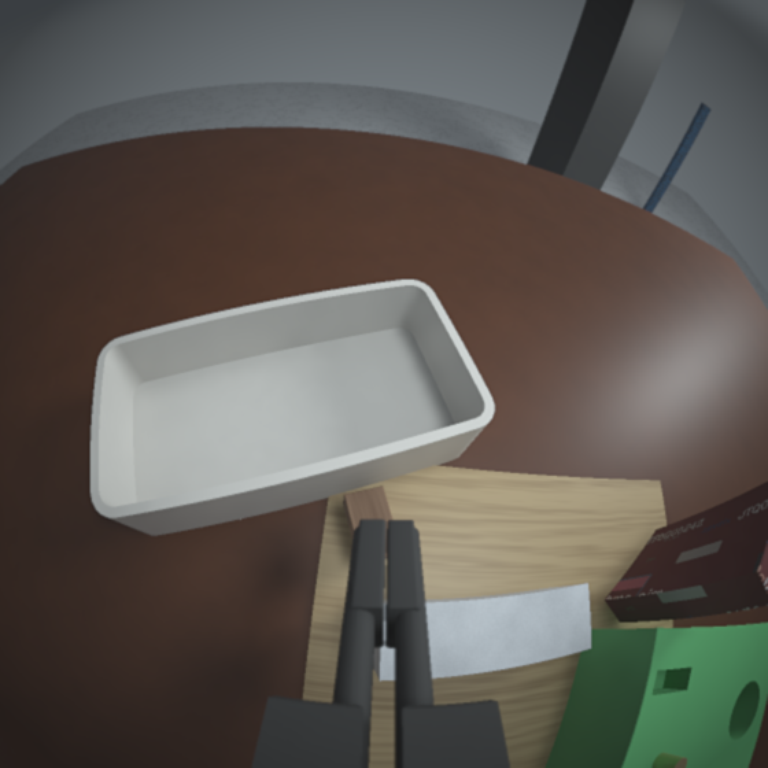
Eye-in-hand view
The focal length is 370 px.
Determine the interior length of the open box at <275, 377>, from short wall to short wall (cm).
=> 22 cm
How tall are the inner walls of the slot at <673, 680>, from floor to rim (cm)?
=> 2 cm
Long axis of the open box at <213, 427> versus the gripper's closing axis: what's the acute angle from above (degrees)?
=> 20°
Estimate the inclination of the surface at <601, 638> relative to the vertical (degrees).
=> 0°
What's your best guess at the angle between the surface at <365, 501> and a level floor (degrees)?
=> 0°
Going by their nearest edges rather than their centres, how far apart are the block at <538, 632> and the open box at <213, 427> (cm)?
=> 7 cm
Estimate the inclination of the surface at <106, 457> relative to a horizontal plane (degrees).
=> 90°
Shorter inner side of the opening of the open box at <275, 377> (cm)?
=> 11 cm
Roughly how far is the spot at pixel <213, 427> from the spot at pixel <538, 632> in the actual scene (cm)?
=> 23 cm
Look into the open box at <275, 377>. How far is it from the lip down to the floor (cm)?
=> 5 cm
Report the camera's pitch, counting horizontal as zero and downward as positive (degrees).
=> 57°
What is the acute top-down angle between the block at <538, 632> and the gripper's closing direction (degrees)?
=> 0°
